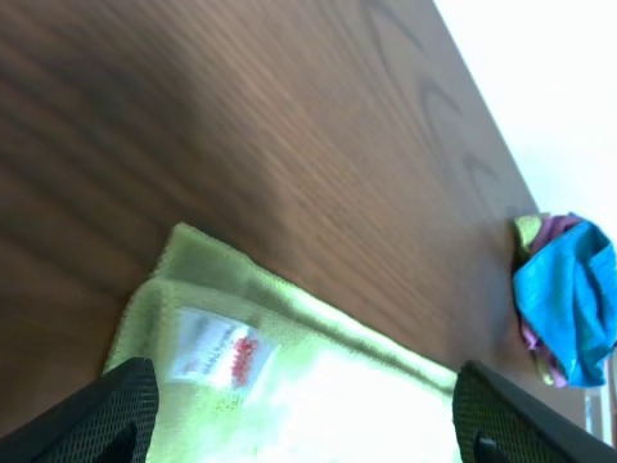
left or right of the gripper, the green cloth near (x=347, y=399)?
right
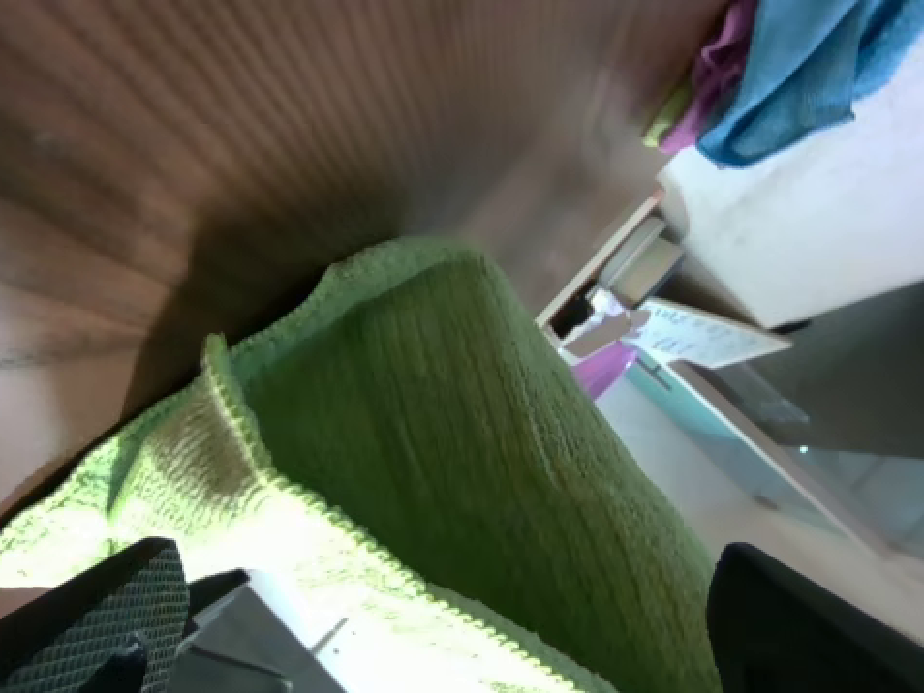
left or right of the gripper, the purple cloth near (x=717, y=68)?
right
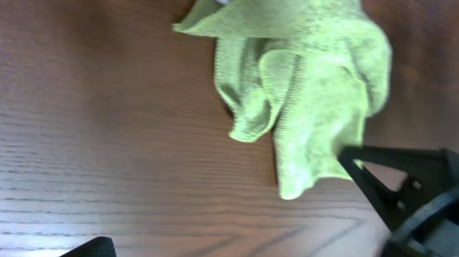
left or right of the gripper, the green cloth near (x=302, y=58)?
right
